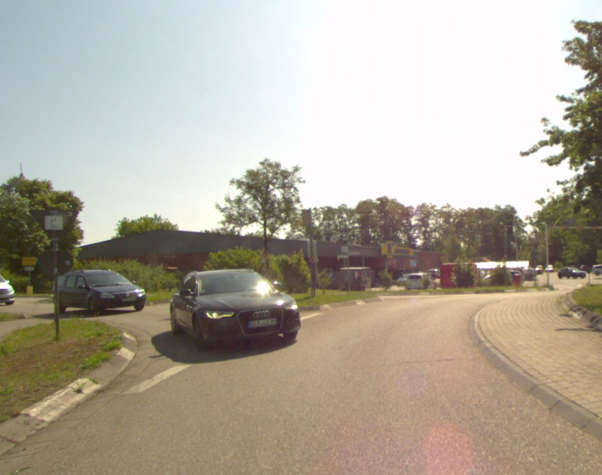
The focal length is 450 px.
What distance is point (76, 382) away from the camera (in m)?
7.37

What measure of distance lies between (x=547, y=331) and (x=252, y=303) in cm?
554

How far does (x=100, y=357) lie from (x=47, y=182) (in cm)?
5162

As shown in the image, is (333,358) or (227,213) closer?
(333,358)

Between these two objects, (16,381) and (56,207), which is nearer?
(16,381)

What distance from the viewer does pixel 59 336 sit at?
41.4 ft

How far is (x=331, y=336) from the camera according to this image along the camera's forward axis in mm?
9726

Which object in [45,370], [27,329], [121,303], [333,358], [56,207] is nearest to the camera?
[333,358]

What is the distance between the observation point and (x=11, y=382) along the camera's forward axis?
7935mm

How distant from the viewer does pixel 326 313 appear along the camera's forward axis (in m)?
14.0

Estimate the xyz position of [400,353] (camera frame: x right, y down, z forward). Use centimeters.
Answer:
(172, 196, 730)

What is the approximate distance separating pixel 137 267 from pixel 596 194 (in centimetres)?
4635

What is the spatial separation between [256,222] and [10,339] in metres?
7.66

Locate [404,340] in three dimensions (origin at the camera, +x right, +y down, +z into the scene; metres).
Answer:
(2.03, 1.99, 8.39)

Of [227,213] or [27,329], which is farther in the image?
[227,213]

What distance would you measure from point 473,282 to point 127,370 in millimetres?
27787

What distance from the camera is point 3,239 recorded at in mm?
42965

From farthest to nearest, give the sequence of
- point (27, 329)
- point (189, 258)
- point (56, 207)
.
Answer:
point (189, 258), point (56, 207), point (27, 329)

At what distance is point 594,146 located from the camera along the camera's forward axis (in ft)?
27.6

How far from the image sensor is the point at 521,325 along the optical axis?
843 centimetres

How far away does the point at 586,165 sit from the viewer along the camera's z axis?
964 cm

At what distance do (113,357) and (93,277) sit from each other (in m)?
11.1

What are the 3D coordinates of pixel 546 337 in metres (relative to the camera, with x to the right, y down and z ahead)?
(4.21, 1.72, 6.86)
